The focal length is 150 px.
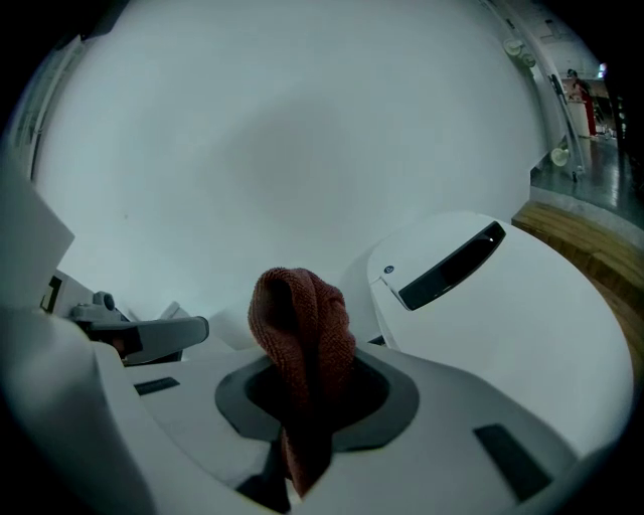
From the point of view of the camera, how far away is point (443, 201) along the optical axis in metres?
0.405

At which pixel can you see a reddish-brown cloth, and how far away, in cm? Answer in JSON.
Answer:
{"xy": [303, 323], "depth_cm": 7.7}

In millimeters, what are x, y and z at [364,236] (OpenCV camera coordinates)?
(122, -65, 427)

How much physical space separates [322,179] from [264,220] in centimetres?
18.4

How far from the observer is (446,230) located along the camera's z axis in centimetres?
29.4

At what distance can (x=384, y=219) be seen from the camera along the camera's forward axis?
16.23 inches

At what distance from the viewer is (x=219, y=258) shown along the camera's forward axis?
400mm

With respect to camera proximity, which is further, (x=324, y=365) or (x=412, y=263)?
(x=412, y=263)

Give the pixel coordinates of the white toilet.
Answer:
[483, 302]

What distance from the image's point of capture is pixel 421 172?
36.4 centimetres

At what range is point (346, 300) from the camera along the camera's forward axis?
51.4cm

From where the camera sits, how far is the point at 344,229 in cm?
41.3

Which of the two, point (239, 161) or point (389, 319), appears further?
point (239, 161)

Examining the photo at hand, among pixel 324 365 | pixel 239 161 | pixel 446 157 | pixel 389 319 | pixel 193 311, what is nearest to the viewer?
pixel 324 365

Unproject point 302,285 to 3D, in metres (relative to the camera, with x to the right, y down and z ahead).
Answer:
(-0.011, 0.014, 0.081)

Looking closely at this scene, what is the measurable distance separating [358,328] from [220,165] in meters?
0.717

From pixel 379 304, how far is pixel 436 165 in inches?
17.74

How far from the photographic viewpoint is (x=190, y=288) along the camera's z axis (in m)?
0.425

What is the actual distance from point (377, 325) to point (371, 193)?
0.512m
